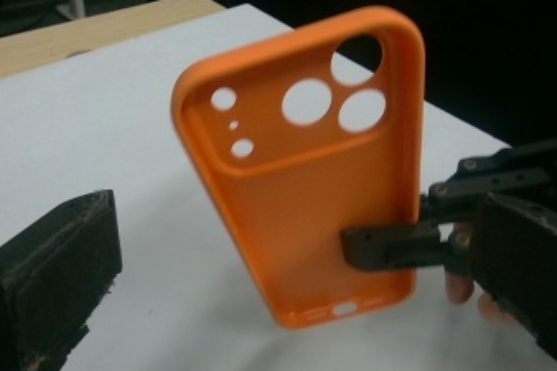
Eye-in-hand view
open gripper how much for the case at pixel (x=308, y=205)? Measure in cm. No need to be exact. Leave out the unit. 7
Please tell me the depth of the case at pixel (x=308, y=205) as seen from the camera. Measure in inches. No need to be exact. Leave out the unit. 6
